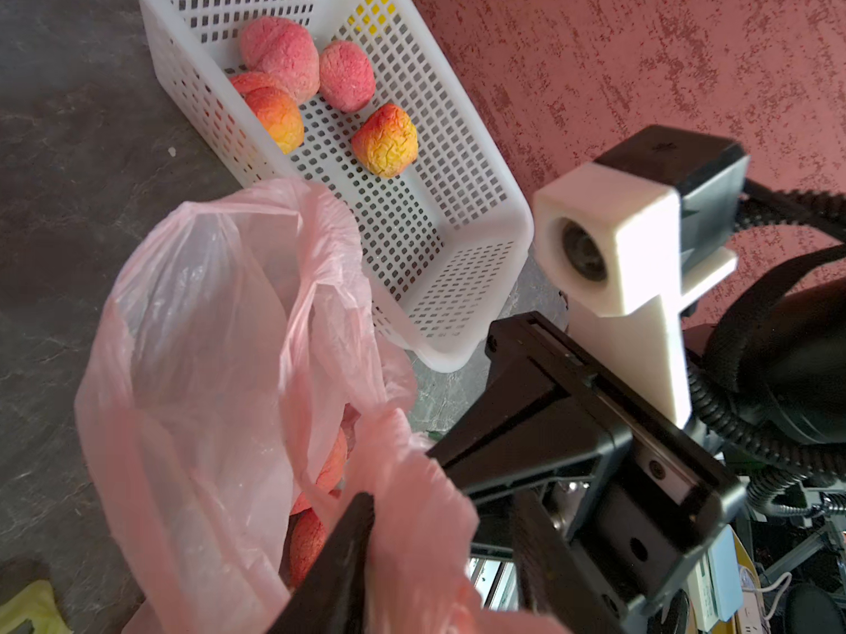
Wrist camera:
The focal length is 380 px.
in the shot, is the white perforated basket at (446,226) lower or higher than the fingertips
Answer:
higher
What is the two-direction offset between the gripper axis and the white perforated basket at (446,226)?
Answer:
0.3 centimeters right / 5.8 centimeters down
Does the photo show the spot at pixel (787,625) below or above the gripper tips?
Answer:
below
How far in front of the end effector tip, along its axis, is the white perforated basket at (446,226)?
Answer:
41.1 centimeters
